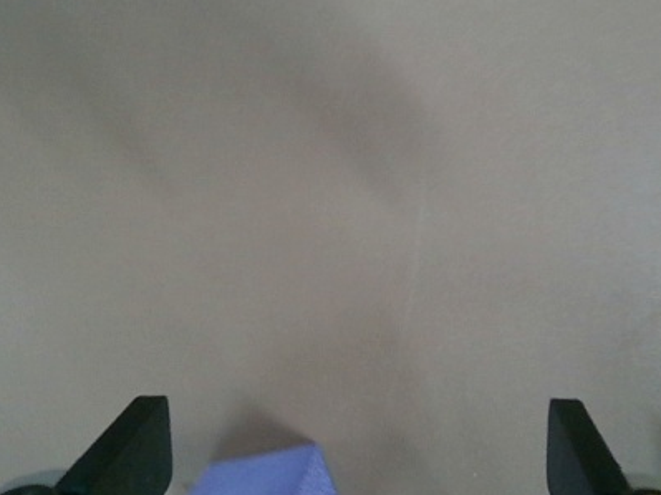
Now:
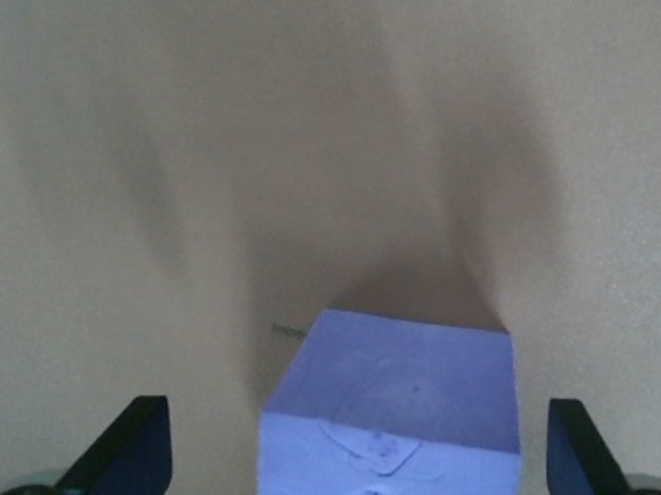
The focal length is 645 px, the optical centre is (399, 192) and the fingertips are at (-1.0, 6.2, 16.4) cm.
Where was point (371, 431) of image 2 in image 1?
out of view
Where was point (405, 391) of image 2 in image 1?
out of view
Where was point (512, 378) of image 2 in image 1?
[301, 479]
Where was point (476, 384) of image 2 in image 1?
[278, 492]
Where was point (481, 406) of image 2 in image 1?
out of view
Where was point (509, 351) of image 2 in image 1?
[308, 458]
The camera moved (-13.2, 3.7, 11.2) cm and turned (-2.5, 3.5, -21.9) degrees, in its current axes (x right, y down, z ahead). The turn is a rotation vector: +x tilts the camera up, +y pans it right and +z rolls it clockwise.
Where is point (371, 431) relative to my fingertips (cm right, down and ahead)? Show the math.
Same point in image 1: out of view, so can't triangulate
Depth ≈ 14.3 cm
Right of the camera = (x - centre x) * depth / focal length = (371 - 399) * 14.3 / 645 = -0.6 cm
Down from the camera = (y - centre y) * depth / focal length = (431 - 192) * 14.3 / 645 = 5.3 cm
From the fingertips = (right, down, depth) - fingertips = (-0.6, 5.3, 14.3) - (-1.0, 6.2, 16.4) = (0.4, -0.9, -2.1) cm
Would the fingertips close on that exact spot? maybe
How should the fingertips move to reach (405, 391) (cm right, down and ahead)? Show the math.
Same point in image 1: out of view, so can't triangulate
Depth ≈ 15.9 cm
Right of the camera = (x - centre x) * depth / focal length = (405 - 399) * 15.9 / 645 = 0.1 cm
Down from the camera = (y - centre y) * depth / focal length = (391 - 192) * 15.9 / 645 = 4.9 cm
From the fingertips = (right, down, depth) - fingertips = (0.1, 4.9, 15.9) - (-1.0, 6.2, 16.4) = (1.1, -1.3, -0.5) cm
Would the fingertips close on that exact spot? maybe
